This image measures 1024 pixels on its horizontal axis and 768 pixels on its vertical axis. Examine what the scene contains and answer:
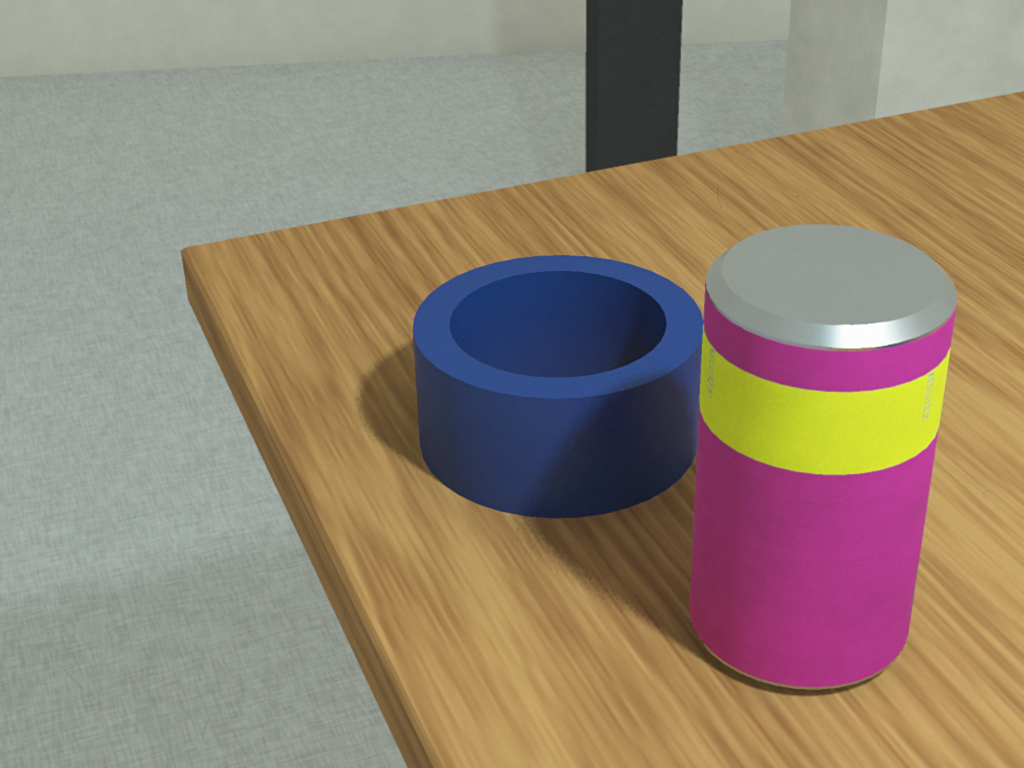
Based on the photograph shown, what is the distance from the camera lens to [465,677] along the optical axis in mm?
461

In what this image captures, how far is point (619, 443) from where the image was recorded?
516mm

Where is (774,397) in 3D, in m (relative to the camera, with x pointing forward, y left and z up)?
(0.402, -0.068, -0.003)

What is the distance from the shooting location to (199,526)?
1.669 m

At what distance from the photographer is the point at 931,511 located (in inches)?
20.71

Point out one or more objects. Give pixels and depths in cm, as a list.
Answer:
- can [816,450]: 40.5 cm

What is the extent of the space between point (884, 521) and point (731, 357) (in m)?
0.063

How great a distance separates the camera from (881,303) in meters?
0.399

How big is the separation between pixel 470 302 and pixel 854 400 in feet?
0.659

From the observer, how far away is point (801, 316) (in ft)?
1.292

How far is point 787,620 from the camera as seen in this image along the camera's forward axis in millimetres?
436

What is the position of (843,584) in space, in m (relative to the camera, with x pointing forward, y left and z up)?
(0.428, -0.091, -0.055)

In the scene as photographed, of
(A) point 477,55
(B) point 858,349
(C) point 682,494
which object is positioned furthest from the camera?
(A) point 477,55

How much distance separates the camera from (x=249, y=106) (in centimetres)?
270.2

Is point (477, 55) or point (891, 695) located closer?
point (891, 695)

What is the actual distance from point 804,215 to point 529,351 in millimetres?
194

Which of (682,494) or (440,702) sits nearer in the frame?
(440,702)

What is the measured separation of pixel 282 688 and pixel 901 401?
1.132 metres
